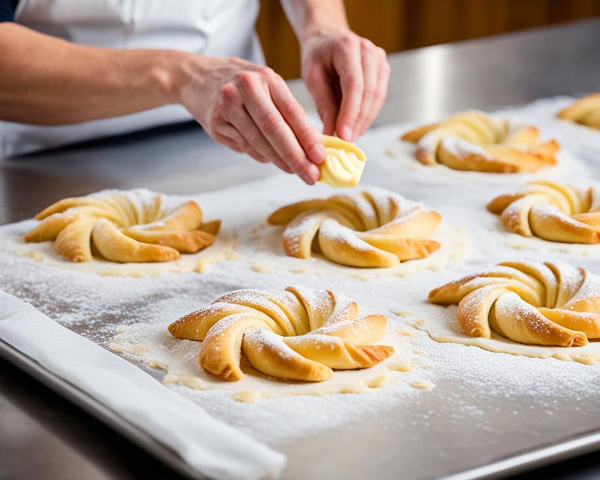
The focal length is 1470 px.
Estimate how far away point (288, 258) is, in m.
1.199
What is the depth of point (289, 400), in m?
0.971
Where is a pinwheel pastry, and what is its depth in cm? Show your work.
Pixel: (285, 334)
Endpoints: (169, 330), (392, 349)
Span in pixels = sqrt((392 - 169)**2 + (349 - 330)**2) = 224 px
Real span ~ 15.5 cm
Distance from the camera = focal length * real span / span in pixels = 1470 * 15.5 / 224 = 101.7 cm
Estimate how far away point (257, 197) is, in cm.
132.0
